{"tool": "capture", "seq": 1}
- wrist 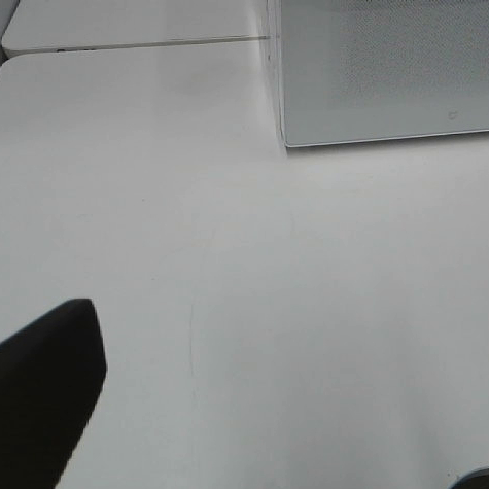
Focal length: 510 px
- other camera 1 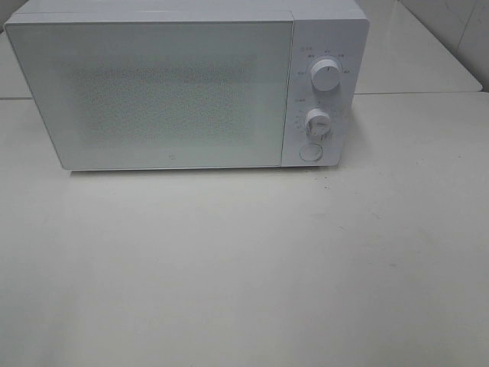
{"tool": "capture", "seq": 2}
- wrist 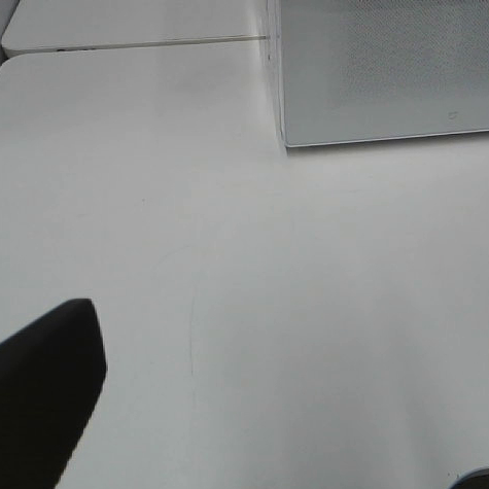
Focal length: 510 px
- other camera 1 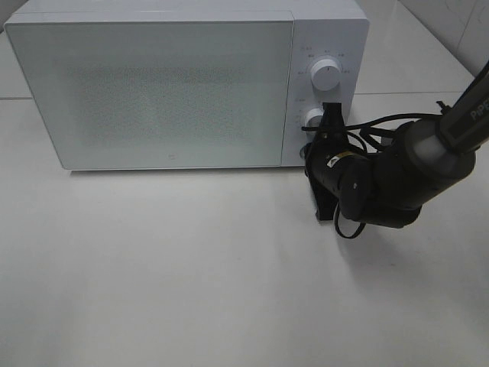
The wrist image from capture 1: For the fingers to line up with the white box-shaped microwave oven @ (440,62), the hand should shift 13.4 cm right.
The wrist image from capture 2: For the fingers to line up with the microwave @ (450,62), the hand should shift 14.3 cm right.
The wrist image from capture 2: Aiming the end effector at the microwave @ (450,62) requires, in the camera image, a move up.
